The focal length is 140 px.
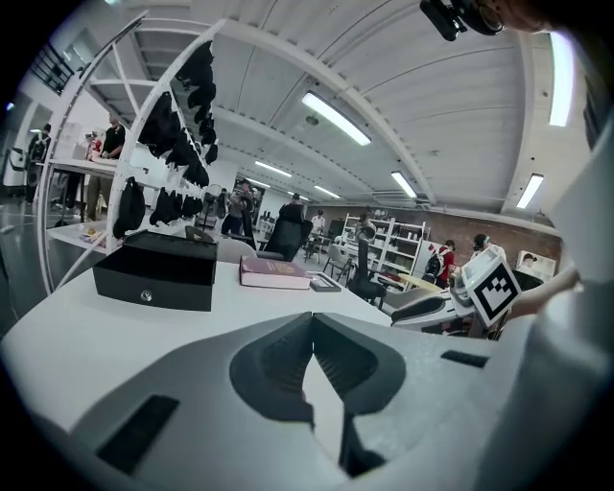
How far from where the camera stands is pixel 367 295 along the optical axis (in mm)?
1401

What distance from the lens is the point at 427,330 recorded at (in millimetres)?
153

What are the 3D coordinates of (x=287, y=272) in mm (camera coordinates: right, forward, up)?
(-71, 451, -96)

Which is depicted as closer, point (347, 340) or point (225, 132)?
point (347, 340)

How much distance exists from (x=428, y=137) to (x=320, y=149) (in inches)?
90.06

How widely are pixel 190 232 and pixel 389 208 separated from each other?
16.670 feet

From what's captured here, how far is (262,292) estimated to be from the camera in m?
0.366

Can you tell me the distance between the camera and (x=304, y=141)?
9.623 feet

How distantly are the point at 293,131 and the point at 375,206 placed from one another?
3417 millimetres

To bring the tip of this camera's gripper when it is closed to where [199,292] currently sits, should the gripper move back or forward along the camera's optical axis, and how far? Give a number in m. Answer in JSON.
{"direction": "forward", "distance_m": 0.101}

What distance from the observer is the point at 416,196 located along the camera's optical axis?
2.987 metres

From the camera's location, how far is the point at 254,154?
12.915ft

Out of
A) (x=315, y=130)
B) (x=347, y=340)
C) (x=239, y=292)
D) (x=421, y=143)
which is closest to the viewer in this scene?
(x=347, y=340)

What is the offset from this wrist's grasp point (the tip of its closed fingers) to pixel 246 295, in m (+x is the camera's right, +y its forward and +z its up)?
(-0.164, 0.217, -0.077)

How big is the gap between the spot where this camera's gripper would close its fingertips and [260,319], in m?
0.209

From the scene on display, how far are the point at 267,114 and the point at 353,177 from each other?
285.3 cm

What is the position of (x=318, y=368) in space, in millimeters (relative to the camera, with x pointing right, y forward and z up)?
(14, 179, -192)

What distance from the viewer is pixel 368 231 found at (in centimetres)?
178.2

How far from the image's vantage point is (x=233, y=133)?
9.411 ft

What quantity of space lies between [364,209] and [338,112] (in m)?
3.455

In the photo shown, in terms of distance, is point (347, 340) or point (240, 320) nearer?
point (347, 340)

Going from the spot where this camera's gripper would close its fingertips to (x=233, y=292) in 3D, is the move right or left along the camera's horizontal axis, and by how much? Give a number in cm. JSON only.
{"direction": "left", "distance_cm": 19.3}

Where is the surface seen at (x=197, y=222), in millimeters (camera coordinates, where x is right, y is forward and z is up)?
(-2989, 3275, 528)

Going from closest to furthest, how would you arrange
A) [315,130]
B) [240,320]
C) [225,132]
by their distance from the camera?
[240,320] < [315,130] < [225,132]

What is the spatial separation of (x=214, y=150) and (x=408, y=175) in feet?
12.822

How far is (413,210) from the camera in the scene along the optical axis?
12.594 feet

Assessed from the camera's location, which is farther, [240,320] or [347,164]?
[347,164]
